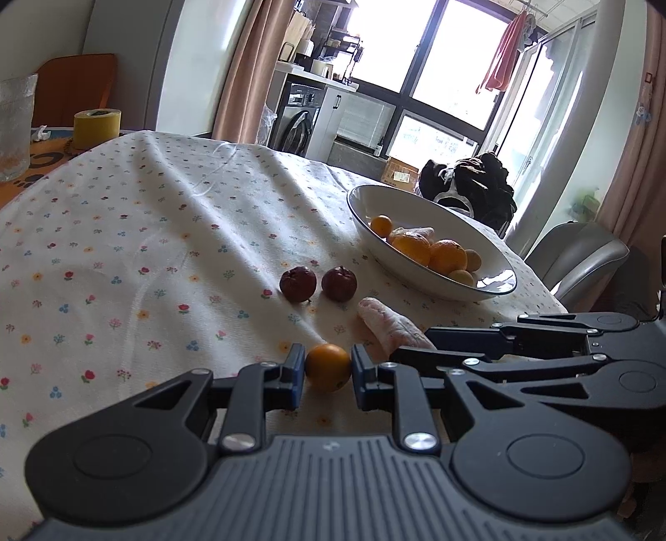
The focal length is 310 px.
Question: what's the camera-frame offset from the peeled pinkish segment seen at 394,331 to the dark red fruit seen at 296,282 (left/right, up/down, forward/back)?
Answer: Left 5.8 cm, then up 2.7 cm, then forward 3.4 cm

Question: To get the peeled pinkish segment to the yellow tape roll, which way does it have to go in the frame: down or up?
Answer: Up

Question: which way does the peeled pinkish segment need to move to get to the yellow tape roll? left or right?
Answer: Left

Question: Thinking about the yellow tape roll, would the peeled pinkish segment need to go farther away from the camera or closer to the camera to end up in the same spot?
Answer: Farther

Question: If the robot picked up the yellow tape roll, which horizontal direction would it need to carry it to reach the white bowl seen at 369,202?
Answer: Right

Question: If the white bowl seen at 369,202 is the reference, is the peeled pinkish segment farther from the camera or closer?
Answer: Closer

